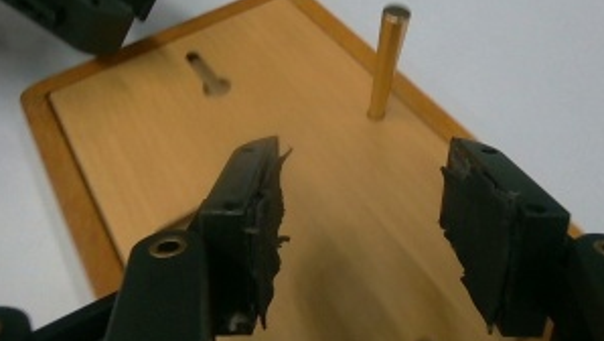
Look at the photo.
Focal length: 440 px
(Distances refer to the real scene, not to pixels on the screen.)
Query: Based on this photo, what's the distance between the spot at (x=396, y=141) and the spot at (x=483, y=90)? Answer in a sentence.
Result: distance from the spot at (x=396, y=141) to the spot at (x=483, y=90) is roughly 6.4 centimetres
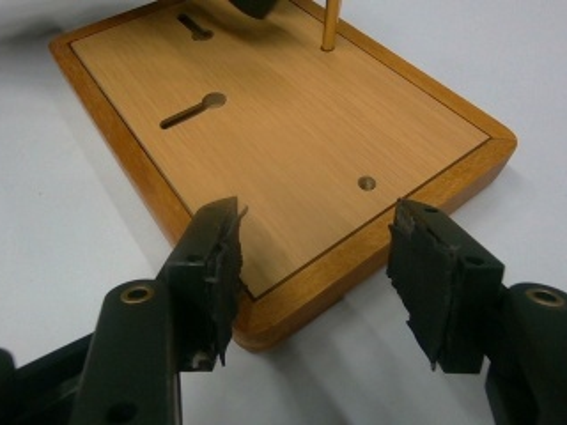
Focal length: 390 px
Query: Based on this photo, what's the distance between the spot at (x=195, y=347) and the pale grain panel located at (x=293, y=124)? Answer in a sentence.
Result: distance from the spot at (x=195, y=347) to the pale grain panel located at (x=293, y=124) is roughly 9.3 centimetres
